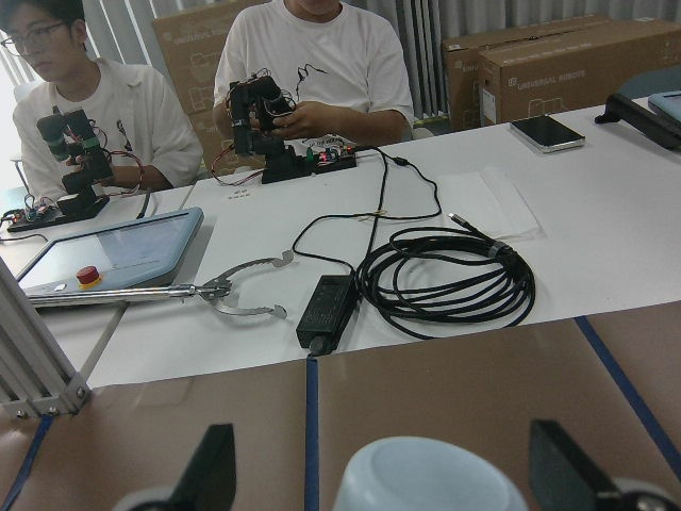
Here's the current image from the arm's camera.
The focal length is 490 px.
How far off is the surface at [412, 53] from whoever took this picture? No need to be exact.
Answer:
307 cm
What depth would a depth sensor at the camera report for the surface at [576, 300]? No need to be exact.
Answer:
56 cm
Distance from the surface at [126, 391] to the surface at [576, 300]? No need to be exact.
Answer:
48 cm
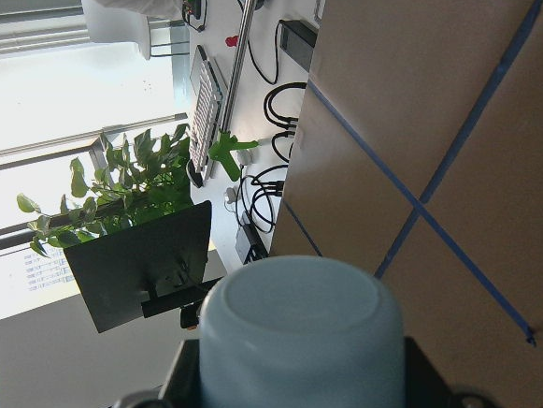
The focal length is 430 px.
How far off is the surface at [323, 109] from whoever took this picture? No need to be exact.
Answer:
58 cm
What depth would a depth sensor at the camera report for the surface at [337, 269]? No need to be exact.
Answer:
13 cm
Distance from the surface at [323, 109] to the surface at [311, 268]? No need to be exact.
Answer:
47 cm
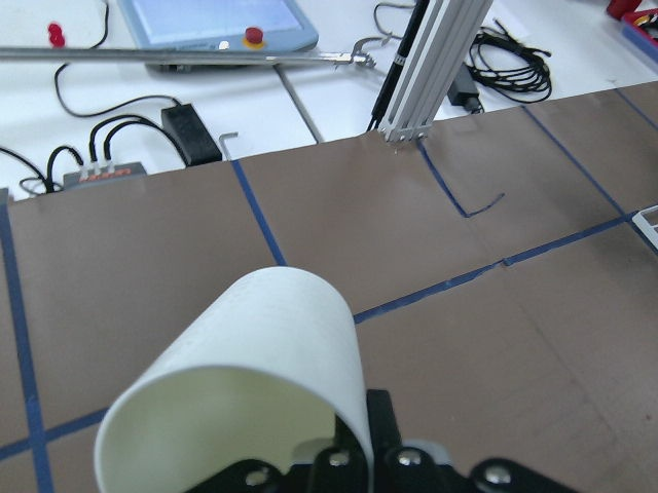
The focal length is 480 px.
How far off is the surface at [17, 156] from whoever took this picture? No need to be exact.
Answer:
56 cm
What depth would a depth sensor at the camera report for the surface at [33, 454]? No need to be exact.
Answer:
36 cm
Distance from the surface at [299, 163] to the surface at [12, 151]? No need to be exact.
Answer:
36 cm
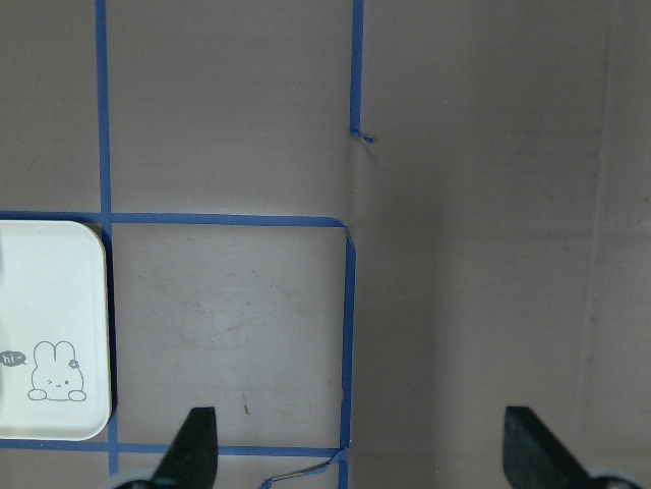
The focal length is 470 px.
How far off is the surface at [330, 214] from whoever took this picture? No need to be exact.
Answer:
46 cm
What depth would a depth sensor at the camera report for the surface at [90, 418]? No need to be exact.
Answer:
48 cm
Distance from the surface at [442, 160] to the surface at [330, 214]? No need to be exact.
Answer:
12 cm
